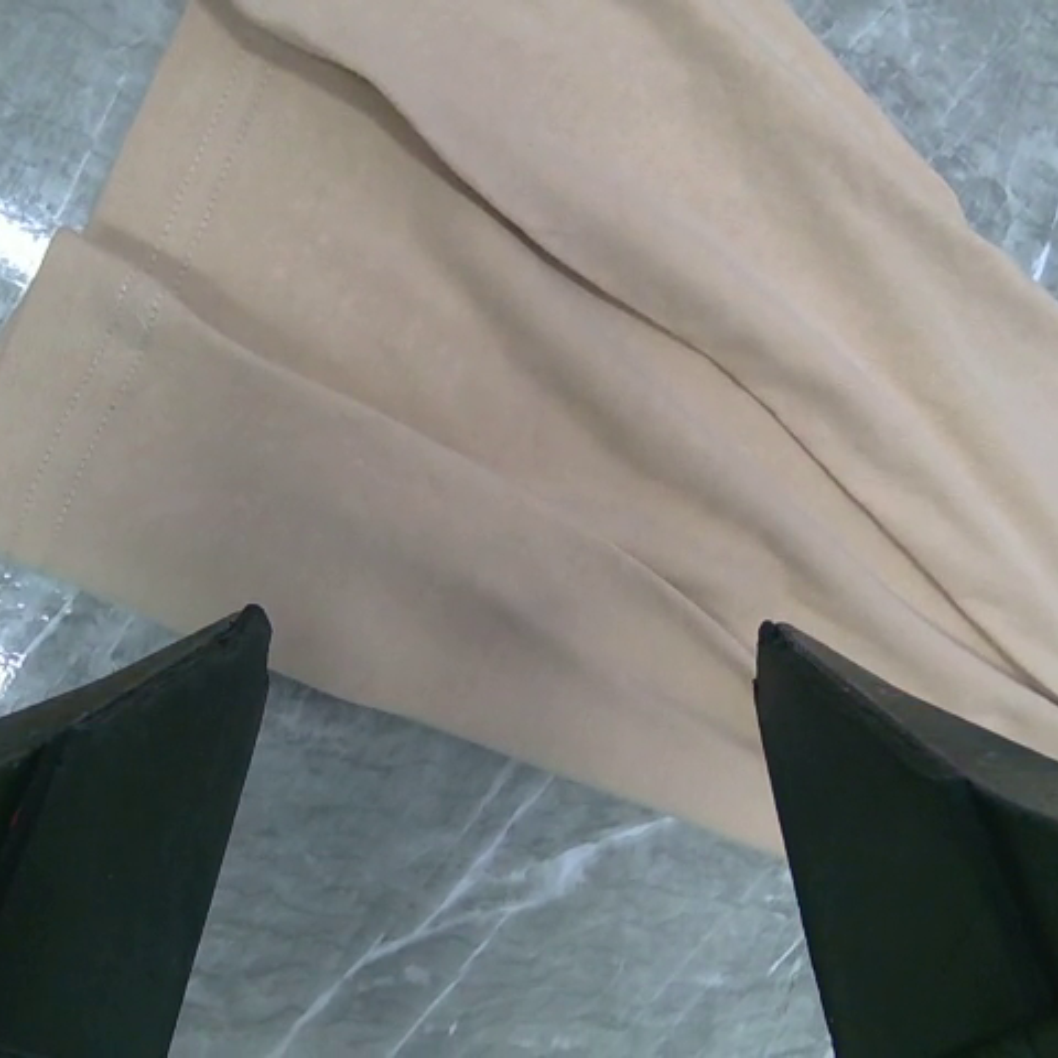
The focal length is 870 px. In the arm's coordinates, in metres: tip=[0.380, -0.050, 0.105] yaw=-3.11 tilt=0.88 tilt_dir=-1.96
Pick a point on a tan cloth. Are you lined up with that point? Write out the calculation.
Tan cloth: pixel (538, 347)
Spot straight below the gripper: (374, 570)
Offset right in the picture ≈ 0.047 m
Offset up in the picture ≈ 0.061 m
Picture right, in the arm's axes = (cos(yaw), sin(yaw)) = (cos(-3.11), sin(-3.11)) = (-1.000, -0.032)
Picture up, in the arm's axes = (-sin(yaw), cos(yaw)) = (0.032, -1.000)
Move = offset right × picture right + offset up × picture up = 0.047 × (-1.000, -0.032) + 0.061 × (0.032, -1.000) = (-0.045, -0.063) m
New position = tip + move = (0.380, -0.050) + (-0.045, -0.063) = (0.335, -0.113) m
Distance to move = √((-0.045)² + (-0.063)²) = 0.077 m
Lined up (within 0.02 m)? 0.077 ≥ 0.02, so no
